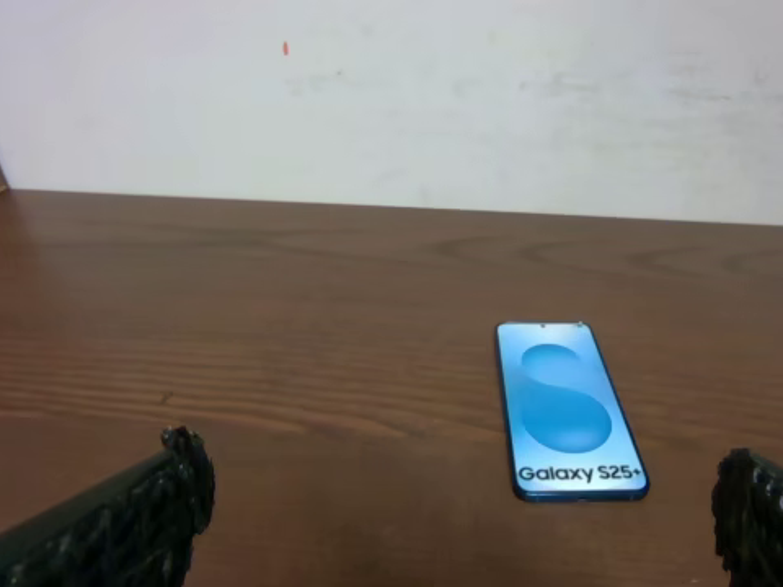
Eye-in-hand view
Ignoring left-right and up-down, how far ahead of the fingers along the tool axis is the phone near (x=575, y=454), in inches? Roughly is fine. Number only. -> 6
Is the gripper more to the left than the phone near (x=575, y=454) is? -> Yes
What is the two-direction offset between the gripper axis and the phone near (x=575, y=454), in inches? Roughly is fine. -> 2 right, then 6 down
